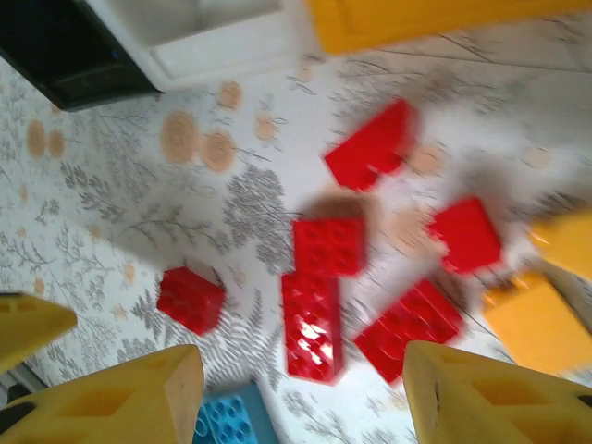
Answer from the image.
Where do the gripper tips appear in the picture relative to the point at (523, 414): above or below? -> Above
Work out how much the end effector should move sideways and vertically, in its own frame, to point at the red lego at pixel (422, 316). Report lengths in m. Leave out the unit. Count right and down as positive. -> [0.059, 0.043]
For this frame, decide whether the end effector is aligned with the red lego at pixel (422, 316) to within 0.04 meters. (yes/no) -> No
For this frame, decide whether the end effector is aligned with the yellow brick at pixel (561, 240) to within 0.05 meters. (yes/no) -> No
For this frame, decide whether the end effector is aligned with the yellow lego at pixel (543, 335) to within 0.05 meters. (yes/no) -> No
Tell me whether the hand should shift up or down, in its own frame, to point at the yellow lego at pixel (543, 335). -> down
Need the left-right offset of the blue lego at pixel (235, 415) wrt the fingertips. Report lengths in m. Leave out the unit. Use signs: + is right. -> -0.043
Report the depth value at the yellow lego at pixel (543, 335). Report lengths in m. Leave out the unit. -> 0.155
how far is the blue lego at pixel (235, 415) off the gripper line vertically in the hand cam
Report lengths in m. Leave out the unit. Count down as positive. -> 0.149
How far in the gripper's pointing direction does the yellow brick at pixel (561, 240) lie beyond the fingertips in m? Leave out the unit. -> 0.050
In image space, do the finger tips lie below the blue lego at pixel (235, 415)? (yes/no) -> No
